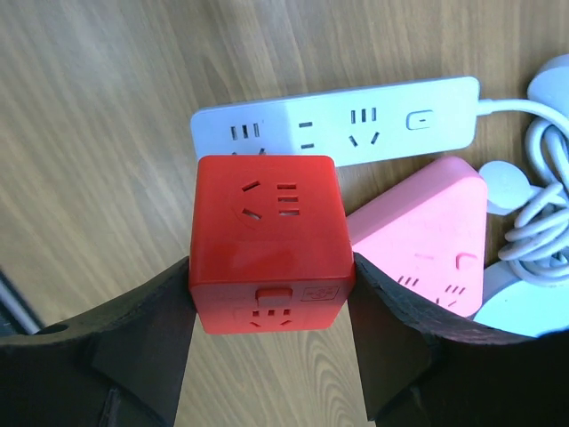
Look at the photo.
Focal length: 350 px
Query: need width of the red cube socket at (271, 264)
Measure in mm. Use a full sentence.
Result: Edge to edge, the red cube socket at (271, 264) spans 57 mm.
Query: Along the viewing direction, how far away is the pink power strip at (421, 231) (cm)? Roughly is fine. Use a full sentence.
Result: In this image, the depth of the pink power strip at (421, 231) is roughly 23 cm.
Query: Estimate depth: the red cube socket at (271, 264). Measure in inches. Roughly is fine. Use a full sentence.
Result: In camera coordinates, the red cube socket at (271, 264) has a depth of 5 in.
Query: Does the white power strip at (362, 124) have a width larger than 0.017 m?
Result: yes
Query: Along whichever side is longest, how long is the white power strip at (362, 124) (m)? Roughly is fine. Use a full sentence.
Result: The span of the white power strip at (362, 124) along its longest direction is 0.17 m.
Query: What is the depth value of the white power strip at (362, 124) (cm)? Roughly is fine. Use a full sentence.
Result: From where the picture was taken, the white power strip at (362, 124) is about 21 cm away.
